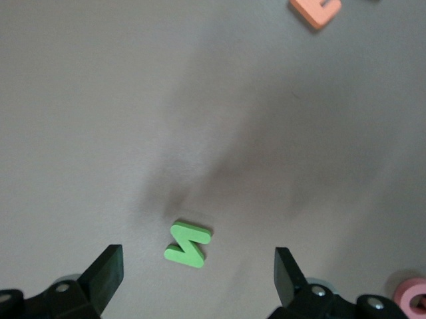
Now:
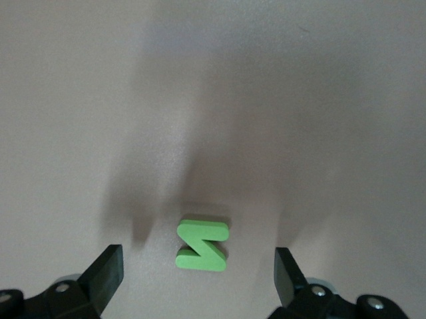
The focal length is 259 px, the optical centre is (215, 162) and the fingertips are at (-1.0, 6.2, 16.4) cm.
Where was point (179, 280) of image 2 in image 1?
[163, 269]
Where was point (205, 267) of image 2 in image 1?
[186, 262]
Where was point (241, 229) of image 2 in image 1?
[221, 237]
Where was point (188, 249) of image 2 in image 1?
[176, 246]
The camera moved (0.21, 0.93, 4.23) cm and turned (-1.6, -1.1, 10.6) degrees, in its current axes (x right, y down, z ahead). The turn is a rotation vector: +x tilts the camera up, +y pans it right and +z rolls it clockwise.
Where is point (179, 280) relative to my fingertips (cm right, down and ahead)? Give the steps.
In image 1: (163, 269)
Lens distortion: small
With the camera's turn undone = (163, 269) rotated by (1.6, 1.1, -10.6) degrees = (188, 268)
Shift in y = 268 - 280 = -12 px
Pixels from centre = 268 - 162 = 106 px
Depth = (focal length * move down - pixels from centre * move ahead) / shift = (259 * 0.93 - 106 * 4.23) / (-12) = (240.87 - 448.38) / (-12) = -207.51 / (-12) = 17.3 cm
Right of the camera = (x - centre x) * depth / focal length = (179 - 215) * 17.3 / 259 = -2.4 cm
Down from the camera = (y - centre y) * depth / focal length = (280 - 162) * 17.3 / 259 = 7.9 cm
From the fingertips = (right, down, depth) - fingertips = (-2.4, 7.9, 17.3) - (-1.0, 6.2, 16.4) = (-1.4, 1.7, 0.9) cm
Is that point where the fingertips would close? maybe
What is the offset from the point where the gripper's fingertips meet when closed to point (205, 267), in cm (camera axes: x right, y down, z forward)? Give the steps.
In image 1: (186, 262)
Lens distortion: small
With the camera's turn undone = (186, 262) rotated by (1.6, 1.1, -10.6) degrees = (209, 257)
Shift in y = 257 - 267 = -10 px
Pixels from centre = 257 - 162 = 95 px
Depth = (focal length * move down - pixels from centre * move ahead) / shift = (259 * 0.93 - 95 * 4.23) / (-10) = (240.87 - 401.85) / (-10) = -160.98 / (-10) = 16.1 cm
Right of the camera = (x - centre x) * depth / focal length = (205 - 215) * 16.1 / 259 = -0.6 cm
Down from the camera = (y - centre y) * depth / focal length = (267 - 162) * 16.1 / 259 = 6.5 cm
From the fingertips = (right, down, depth) - fingertips = (-0.6, 6.5, 16.1) - (-1.0, 6.2, 16.4) = (0.4, 0.3, -0.3) cm
Is that point where the fingertips would close? yes
